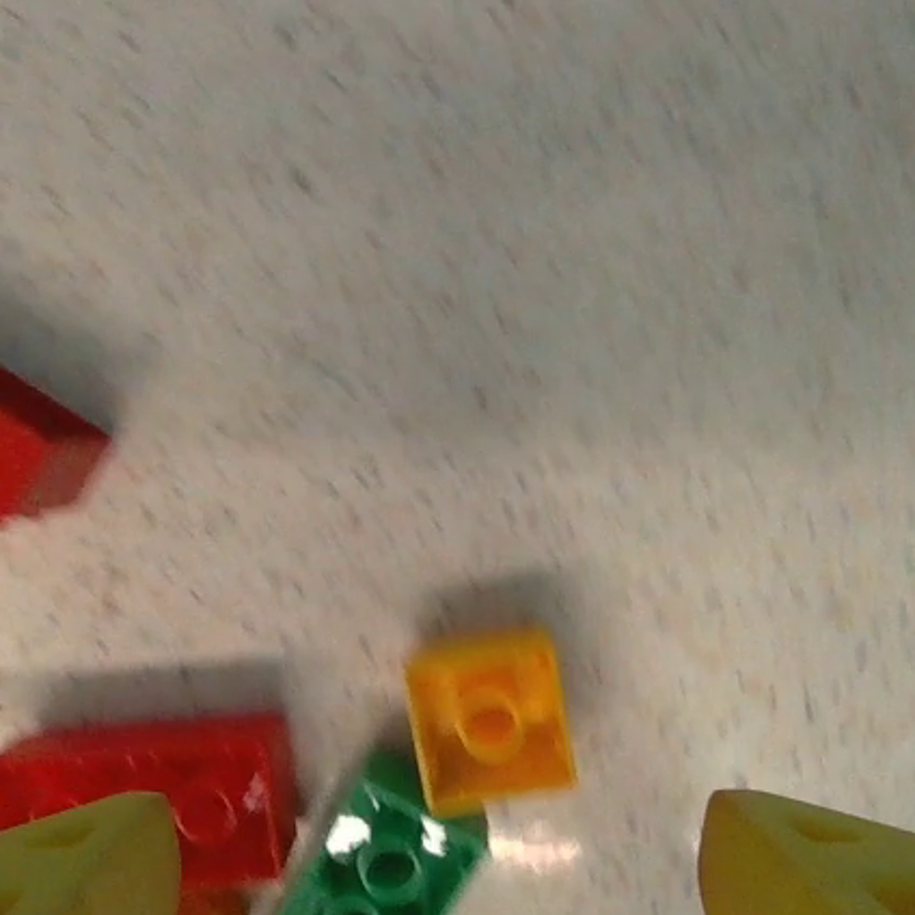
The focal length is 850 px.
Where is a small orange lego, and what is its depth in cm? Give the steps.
Pixel: (488, 724)
Edges: (413, 732), (565, 707)
Apparent size = √((565 - 413)² + (732 - 707)²) = 154 px
Physical size ≈ 3.2 cm
Distance = focal length · physical size / apparent size = 850 · 3.2 / 154 = 17.7 cm
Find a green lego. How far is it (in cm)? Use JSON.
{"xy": [354, 905], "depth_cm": 17.8}
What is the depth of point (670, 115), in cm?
18.2
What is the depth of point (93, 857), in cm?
7.4
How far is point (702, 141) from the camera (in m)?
0.182
